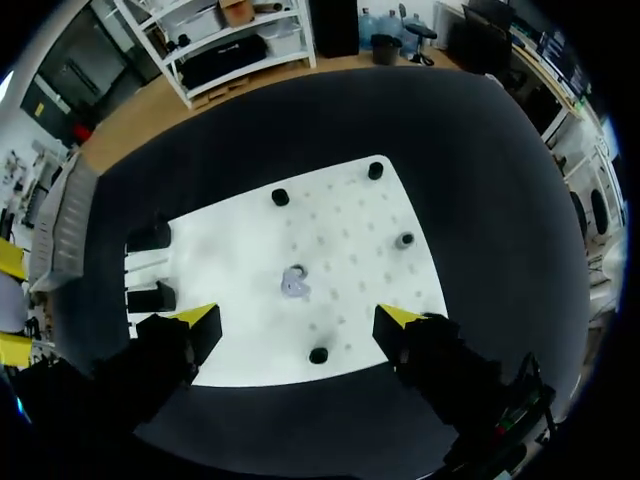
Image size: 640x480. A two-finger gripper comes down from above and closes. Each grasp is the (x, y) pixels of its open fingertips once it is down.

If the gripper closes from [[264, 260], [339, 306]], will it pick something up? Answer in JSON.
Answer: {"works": true}

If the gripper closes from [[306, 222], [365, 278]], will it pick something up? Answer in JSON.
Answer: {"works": false, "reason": "misses"}

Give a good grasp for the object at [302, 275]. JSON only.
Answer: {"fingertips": [[274, 292], [323, 270]]}

